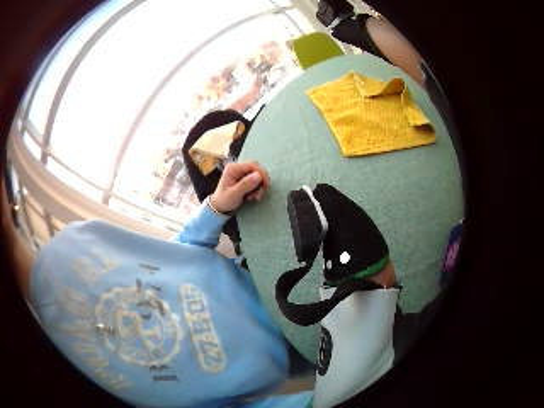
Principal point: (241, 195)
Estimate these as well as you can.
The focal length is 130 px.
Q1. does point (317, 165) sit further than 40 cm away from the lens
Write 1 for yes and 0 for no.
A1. 0

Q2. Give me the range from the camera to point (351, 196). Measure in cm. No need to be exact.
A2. 15 cm

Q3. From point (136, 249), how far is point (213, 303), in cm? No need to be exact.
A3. 16 cm

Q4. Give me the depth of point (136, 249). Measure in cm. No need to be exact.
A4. 18 cm

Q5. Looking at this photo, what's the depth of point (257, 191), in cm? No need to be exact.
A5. 25 cm

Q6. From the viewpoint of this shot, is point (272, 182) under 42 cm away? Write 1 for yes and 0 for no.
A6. 1

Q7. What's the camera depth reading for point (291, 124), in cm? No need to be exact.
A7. 29 cm

